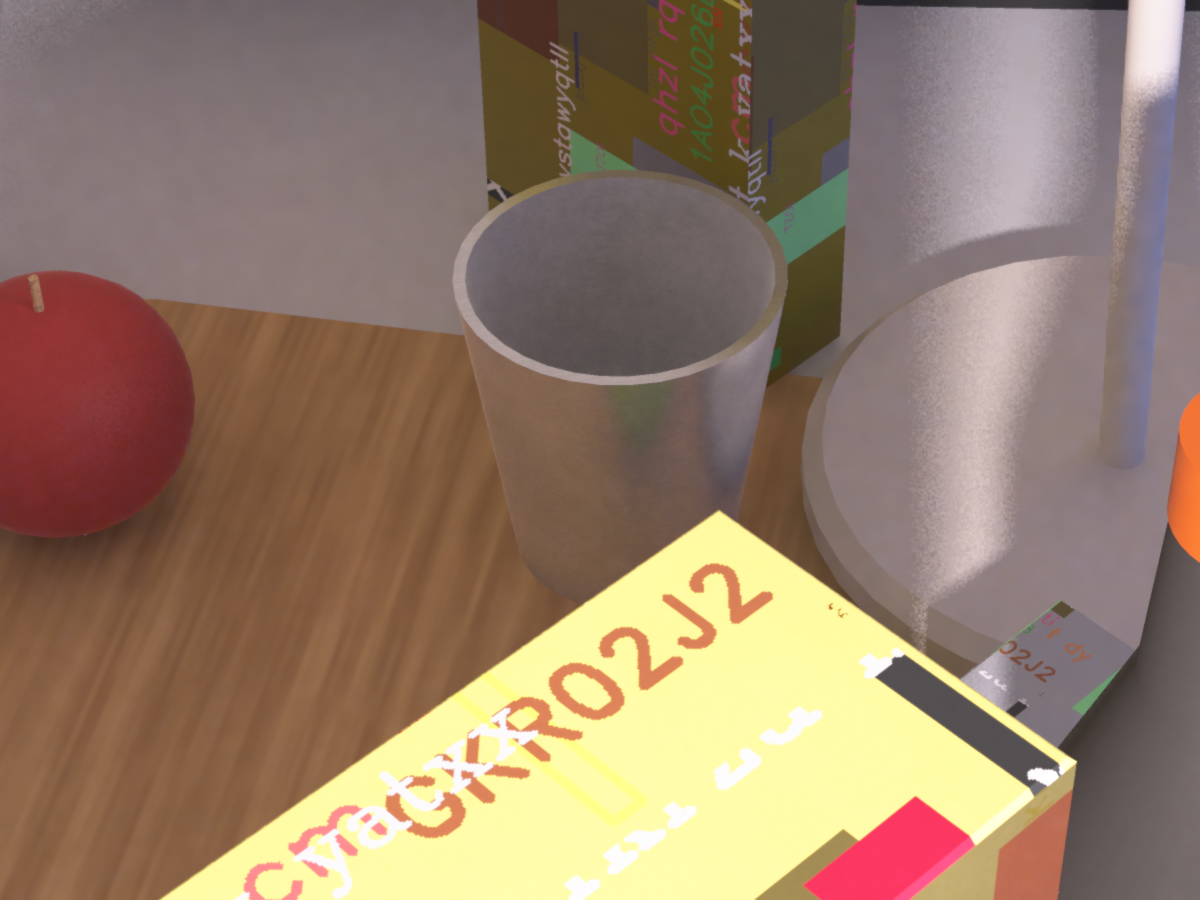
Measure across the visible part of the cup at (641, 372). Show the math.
True span ≈ 7.4 cm
Endpoints: (484, 412), (775, 338)
Span in the image = √((775 - 484)² + (412 - 338)²) = 300 px
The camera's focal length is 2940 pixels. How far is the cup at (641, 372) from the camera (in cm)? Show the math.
Depth = focal length × true span / span in the image = 2940 × 7.4 / 300 = 72.5 cm
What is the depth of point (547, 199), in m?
0.73
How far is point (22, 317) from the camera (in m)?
0.73
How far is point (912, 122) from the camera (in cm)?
89.4
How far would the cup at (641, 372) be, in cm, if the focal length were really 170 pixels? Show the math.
Depth = focal length × true span / span in the image = 170 × 7.4 / 300 = 4.2 cm
